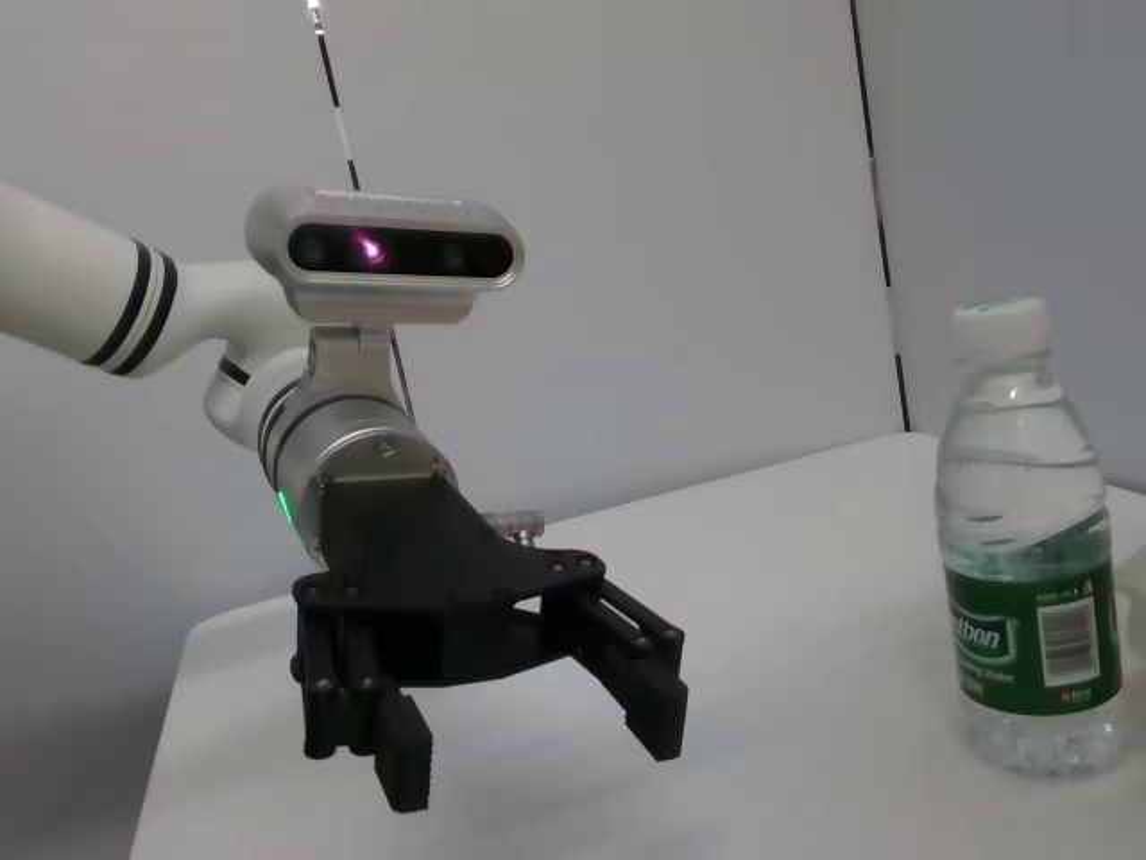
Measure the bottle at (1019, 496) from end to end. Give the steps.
Actual size ≈ 17.9 cm
Opposite edges: (994, 299), (1055, 774)
Apparent size = √((1055 − 994)² + (774 − 299)²) = 479 px
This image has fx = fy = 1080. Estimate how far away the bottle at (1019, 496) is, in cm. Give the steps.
Depth = focal length × actual size ÷ apparent size = 1080 × 17.9 ÷ 479 = 40.4 cm
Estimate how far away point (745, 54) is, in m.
0.844
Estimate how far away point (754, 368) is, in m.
0.899
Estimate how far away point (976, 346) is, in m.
0.389
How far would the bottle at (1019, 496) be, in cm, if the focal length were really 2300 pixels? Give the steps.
Depth = focal length × actual size ÷ apparent size = 2300 × 17.9 ÷ 479 = 85.9 cm
